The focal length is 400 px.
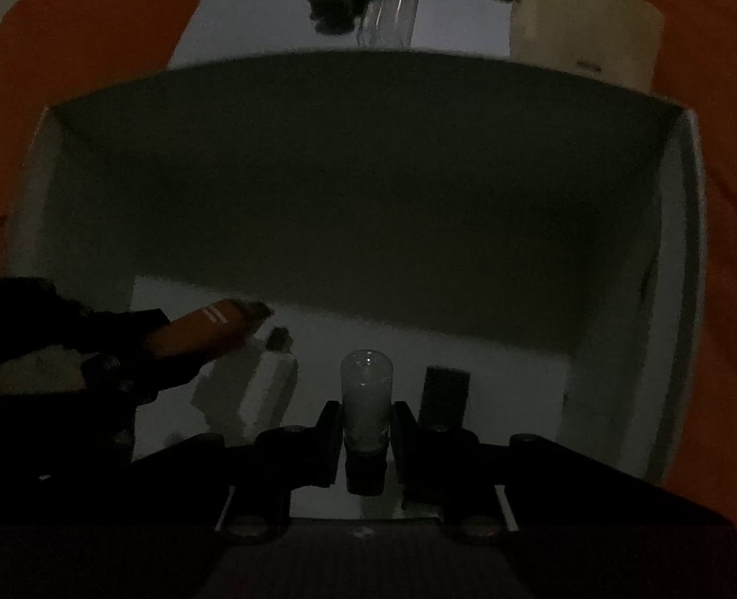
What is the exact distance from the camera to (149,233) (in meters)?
0.293

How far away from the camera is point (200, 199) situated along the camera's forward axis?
285 millimetres

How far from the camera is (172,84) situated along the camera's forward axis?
0.522ft

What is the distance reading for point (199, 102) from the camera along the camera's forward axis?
0.572 ft

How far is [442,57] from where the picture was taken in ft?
0.400

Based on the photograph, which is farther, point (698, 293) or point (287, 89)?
point (287, 89)

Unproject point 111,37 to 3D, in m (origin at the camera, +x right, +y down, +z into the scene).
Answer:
(-0.286, -0.300, 0.302)

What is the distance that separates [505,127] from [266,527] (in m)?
0.166

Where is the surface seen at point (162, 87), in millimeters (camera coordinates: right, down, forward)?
(-103, -109, 161)

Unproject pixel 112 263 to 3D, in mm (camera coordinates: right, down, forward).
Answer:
(-207, -33, 273)

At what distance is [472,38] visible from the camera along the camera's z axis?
0.209 m

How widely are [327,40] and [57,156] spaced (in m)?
0.200

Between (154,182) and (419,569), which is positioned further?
(154,182)

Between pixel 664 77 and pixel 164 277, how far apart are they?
0.414m

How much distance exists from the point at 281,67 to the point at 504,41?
153 mm

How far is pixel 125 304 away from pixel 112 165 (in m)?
0.119

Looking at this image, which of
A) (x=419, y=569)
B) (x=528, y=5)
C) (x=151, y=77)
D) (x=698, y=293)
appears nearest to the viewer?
(x=419, y=569)

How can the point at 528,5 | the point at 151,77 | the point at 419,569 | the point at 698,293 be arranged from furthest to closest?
the point at 528,5, the point at 151,77, the point at 698,293, the point at 419,569

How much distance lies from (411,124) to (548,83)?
6.9cm

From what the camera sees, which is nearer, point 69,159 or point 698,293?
point 698,293

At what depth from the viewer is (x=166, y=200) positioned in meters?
0.292

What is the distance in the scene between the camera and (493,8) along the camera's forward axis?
8.21 inches

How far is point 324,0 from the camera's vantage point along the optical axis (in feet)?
0.725
